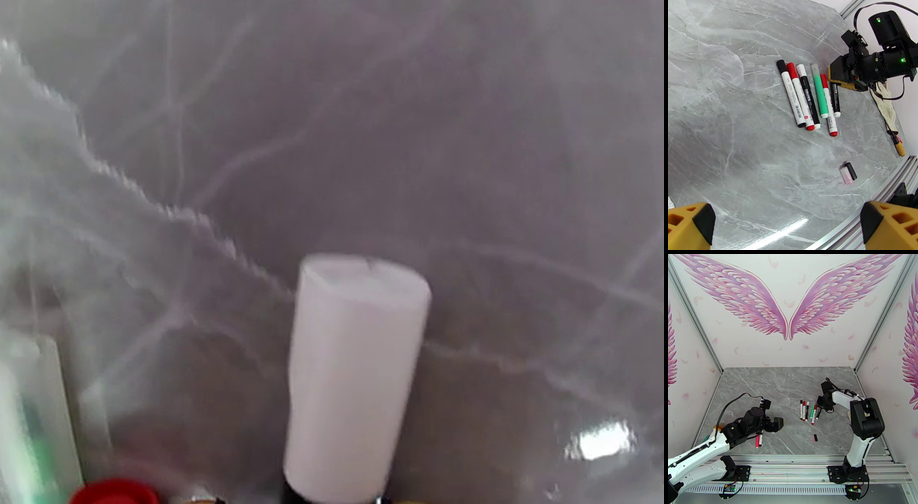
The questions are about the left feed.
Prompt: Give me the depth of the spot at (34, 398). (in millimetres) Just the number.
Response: 89

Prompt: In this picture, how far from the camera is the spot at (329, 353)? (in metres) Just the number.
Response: 0.075

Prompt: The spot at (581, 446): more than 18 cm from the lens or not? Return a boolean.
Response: false

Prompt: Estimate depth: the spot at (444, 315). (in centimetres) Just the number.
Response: 8.5

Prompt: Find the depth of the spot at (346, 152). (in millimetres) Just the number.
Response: 80

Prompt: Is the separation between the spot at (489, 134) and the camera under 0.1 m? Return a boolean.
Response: true

